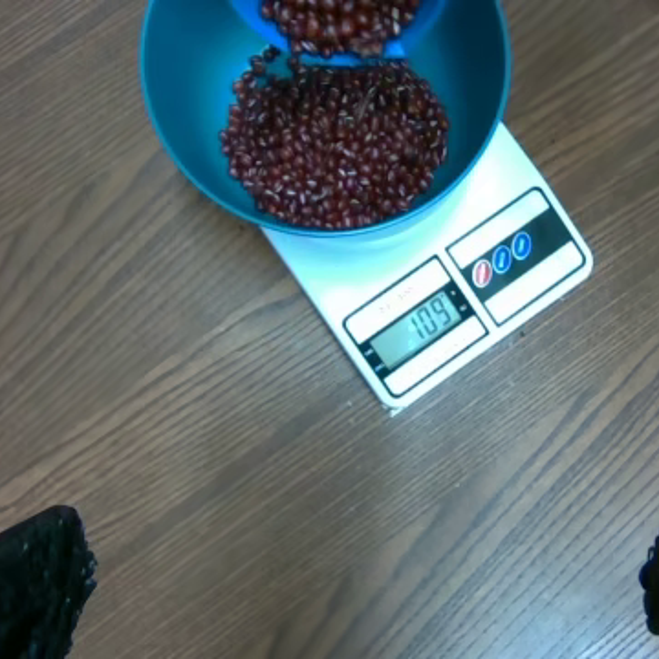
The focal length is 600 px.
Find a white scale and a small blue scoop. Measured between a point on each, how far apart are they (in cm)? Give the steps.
White scale: at (425, 290), depth: about 34.5 cm
Small blue scoop: at (262, 26), depth: about 24.0 cm
Difference in the image plane: about 12.4 cm
Depth difference = 34.5 - 24.0 = 10.5 cm
Total distance = sqrt(difference in the image plane^2 + depth difference^2) = sqrt(12.4^2 + 10.5^2) = 16.2 cm
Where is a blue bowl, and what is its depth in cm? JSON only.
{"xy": [202, 43], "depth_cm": 30.4}
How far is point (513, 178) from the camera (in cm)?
35.1
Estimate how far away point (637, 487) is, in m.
0.360
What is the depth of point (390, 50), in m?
0.235
